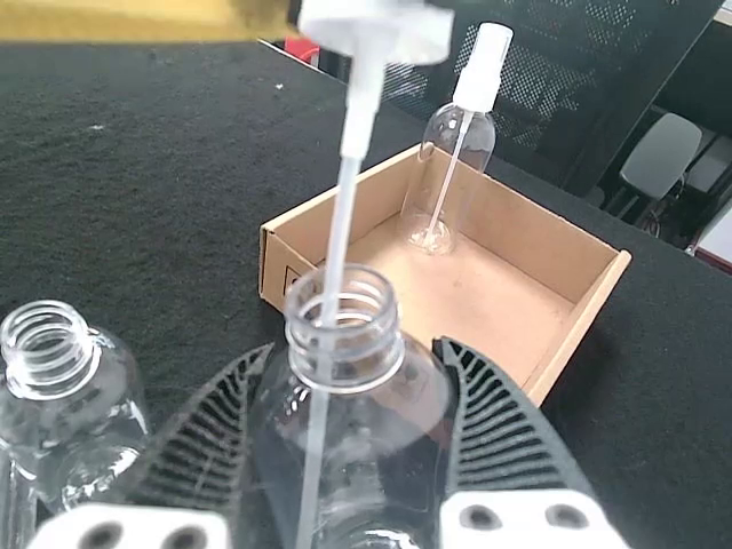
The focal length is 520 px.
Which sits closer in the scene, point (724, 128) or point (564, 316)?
point (564, 316)

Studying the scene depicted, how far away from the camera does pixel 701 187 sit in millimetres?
1350

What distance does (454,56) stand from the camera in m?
0.614

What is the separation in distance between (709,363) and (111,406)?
1.072ft

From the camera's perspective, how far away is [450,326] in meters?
0.298

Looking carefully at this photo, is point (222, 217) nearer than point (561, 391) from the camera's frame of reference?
No

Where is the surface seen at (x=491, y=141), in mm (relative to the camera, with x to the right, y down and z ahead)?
(76, -74, 301)

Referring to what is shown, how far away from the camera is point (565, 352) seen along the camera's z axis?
230 millimetres

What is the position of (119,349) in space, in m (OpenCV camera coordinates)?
(-0.076, 0.025, 0.165)

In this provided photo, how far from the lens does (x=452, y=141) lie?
0.299 metres

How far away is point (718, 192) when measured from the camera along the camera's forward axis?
1.331 meters

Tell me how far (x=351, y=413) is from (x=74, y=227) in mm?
266

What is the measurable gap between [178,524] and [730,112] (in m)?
1.523

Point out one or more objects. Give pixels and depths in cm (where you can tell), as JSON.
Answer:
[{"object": "uncapped bottle", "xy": [63, 382], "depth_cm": 14.7}, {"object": "clear bottle", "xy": [343, 379]}]

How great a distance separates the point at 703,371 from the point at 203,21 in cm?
33.8

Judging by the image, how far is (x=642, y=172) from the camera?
64.8 cm

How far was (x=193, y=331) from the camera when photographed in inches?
10.62
